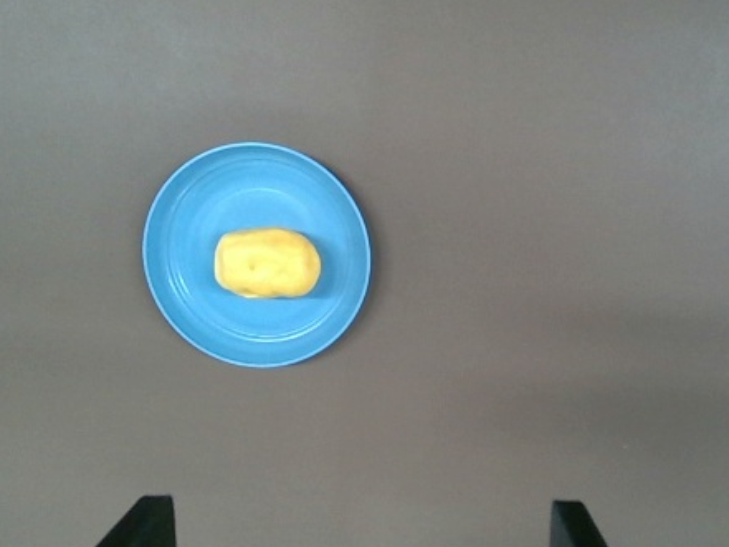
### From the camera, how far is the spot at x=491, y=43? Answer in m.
It's about 0.534 m away.

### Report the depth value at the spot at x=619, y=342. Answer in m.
Roughly 0.568 m from the viewpoint.

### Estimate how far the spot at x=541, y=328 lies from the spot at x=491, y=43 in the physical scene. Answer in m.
Roughly 0.252 m in a straight line.

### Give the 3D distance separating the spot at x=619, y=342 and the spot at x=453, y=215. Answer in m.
About 0.192 m, straight-line.

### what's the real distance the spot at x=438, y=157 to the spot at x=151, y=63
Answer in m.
Looks like 0.260 m.

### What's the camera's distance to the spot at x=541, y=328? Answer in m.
It's about 0.573 m away.

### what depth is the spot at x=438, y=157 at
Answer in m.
Its depth is about 0.555 m.

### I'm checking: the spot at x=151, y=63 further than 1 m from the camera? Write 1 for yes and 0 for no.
0

